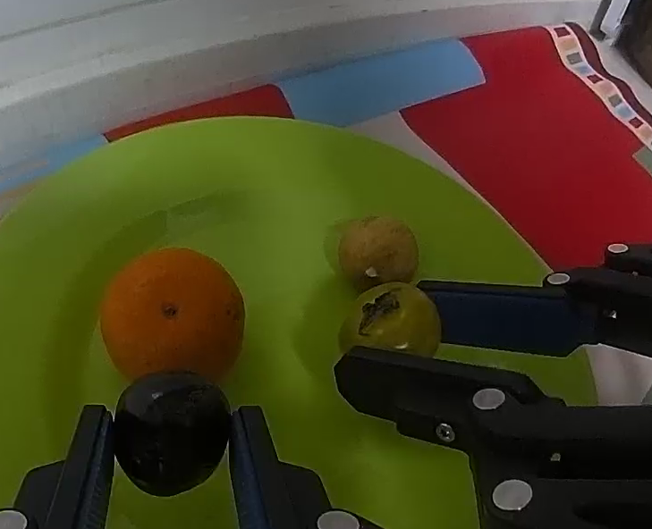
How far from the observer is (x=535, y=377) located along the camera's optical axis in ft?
0.615

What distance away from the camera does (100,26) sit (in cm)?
18.8

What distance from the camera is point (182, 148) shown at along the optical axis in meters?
0.204

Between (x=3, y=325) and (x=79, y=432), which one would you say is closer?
(x=79, y=432)

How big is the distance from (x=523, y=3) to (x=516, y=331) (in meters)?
0.328

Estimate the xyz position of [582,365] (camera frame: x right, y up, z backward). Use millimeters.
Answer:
(99, -36, -190)

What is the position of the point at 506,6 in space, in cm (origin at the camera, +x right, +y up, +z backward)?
(14.4, 18.4, -35.9)

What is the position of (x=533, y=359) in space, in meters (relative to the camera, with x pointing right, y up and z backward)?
(0.078, -0.033, -0.192)

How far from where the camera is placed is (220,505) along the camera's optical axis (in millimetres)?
141

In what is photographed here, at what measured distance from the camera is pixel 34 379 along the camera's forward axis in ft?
0.454

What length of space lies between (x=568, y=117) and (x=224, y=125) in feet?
0.824

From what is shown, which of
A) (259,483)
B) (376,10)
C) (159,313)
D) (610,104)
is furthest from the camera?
(610,104)

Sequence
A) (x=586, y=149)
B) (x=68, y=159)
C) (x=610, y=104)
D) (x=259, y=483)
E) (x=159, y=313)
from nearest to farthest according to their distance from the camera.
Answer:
(x=259, y=483), (x=159, y=313), (x=68, y=159), (x=586, y=149), (x=610, y=104)

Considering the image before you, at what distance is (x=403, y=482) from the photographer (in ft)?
0.529

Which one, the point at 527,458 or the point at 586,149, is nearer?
the point at 527,458

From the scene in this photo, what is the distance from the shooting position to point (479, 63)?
1.100ft

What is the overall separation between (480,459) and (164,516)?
0.086 metres

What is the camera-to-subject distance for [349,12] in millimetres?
264

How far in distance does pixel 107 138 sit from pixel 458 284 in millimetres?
146

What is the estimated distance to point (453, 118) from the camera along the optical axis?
298 millimetres

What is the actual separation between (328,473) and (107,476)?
3.07 inches

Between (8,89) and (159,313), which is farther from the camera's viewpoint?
(8,89)

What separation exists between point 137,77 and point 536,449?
0.625ft
